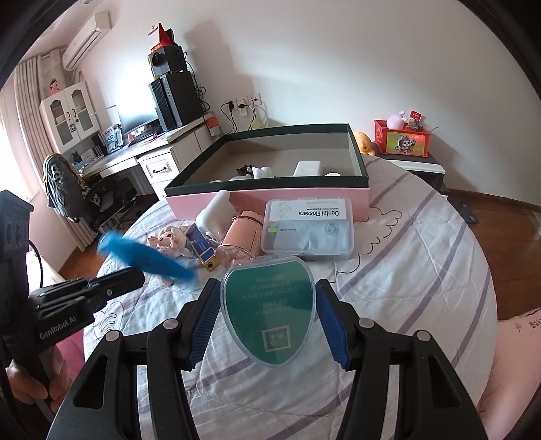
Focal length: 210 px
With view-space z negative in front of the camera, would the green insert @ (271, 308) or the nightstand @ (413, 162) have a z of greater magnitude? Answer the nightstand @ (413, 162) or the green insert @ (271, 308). the nightstand
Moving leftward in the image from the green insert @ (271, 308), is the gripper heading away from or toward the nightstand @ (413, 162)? away from
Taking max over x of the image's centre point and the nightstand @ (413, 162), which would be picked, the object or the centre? the object
